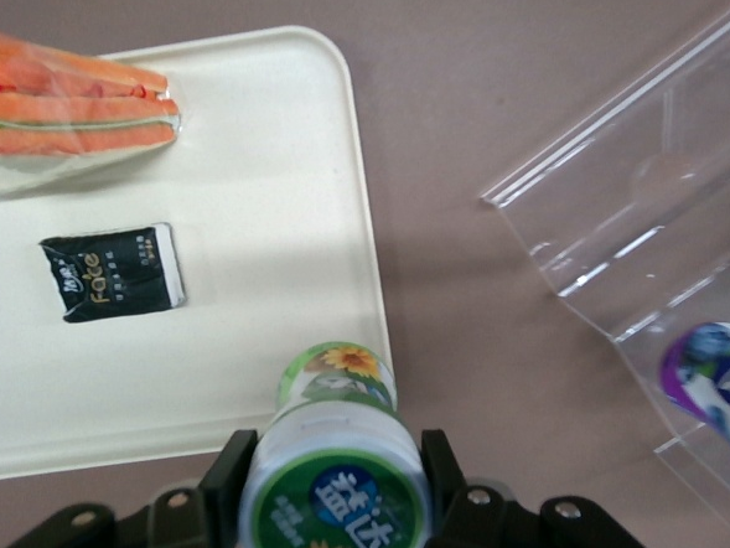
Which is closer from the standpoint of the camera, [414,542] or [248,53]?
[414,542]

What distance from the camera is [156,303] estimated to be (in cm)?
30.0

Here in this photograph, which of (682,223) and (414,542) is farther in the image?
(682,223)

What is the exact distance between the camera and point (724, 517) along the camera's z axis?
14.15 inches

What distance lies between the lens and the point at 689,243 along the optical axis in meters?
0.316

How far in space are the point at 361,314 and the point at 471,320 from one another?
0.077 meters

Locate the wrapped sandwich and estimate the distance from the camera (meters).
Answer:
(72, 107), 0.240 meters

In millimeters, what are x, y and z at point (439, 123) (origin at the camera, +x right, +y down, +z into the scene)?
(47, -96, 305)

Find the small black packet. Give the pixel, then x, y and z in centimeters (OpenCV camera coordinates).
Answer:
(112, 289), at (-15.6, 1.0, 29.6)

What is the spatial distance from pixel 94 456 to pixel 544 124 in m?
0.394

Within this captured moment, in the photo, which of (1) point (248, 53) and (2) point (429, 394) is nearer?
(1) point (248, 53)

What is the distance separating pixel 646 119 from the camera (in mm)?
301

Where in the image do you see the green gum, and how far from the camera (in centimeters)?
(334,482), 12.5 centimeters

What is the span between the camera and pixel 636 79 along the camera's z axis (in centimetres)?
29.7

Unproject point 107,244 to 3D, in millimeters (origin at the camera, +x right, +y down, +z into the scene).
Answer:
(-156, -18, 291)

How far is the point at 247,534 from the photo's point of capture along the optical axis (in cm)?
12.5

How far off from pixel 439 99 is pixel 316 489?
251mm

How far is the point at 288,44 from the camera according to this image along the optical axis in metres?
0.293

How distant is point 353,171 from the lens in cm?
31.0

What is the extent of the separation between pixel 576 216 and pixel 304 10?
0.217m
